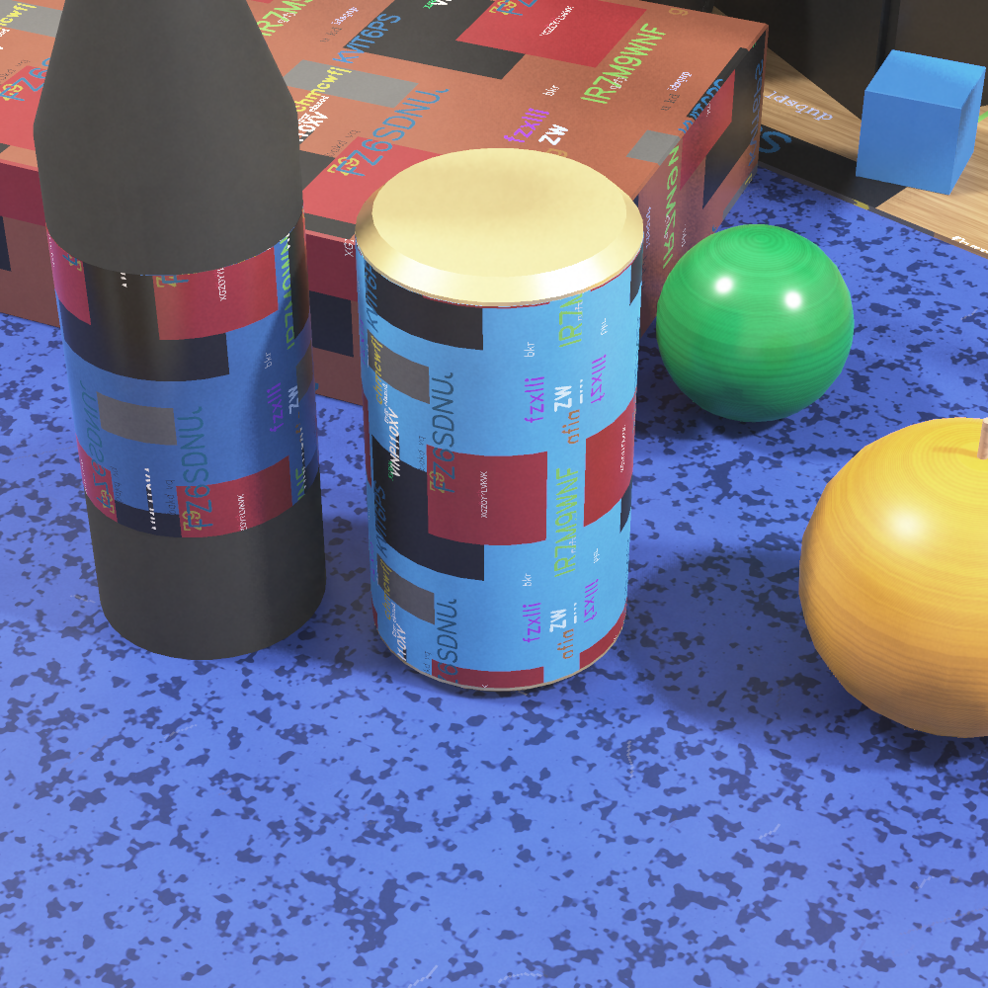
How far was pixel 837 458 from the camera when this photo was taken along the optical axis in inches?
24.88

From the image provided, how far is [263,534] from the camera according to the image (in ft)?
1.792

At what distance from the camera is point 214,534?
540 millimetres

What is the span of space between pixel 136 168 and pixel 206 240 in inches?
0.91

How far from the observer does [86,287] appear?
0.503m

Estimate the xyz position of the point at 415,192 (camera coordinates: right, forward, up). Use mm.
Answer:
(-18, 509, 70)

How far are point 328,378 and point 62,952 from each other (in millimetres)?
218

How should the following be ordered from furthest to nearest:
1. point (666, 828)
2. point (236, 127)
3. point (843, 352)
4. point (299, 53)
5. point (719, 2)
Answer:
point (719, 2)
point (299, 53)
point (843, 352)
point (666, 828)
point (236, 127)

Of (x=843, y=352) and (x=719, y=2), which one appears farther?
(x=719, y=2)

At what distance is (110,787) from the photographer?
1.731 ft

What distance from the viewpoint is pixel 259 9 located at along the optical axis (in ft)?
2.419

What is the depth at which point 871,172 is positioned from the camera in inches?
29.69

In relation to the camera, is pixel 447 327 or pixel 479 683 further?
pixel 479 683

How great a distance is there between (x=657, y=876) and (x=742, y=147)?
31.1cm

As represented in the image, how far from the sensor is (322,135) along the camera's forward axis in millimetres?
667

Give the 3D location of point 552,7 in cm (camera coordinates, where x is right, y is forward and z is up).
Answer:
(2.0, 73.8, 16.3)

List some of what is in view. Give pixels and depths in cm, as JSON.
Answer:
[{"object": "ball", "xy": [754, 323], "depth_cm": 60.8}]

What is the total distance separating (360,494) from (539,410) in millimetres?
131
